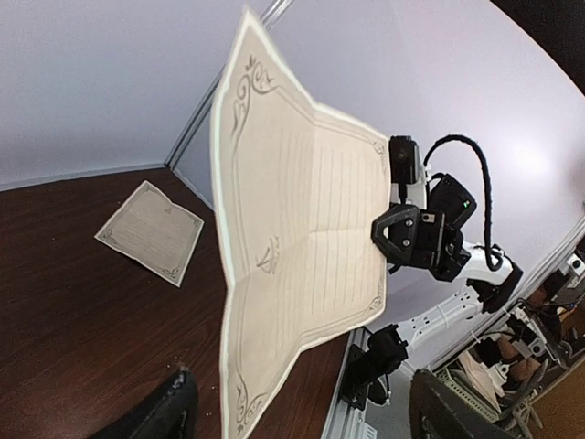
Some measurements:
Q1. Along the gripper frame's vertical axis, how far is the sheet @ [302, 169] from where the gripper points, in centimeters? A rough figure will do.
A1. The gripper should go 4 cm up.

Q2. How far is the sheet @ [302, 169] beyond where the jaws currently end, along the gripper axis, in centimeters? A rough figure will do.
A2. Roughly 13 cm ahead of the tips.

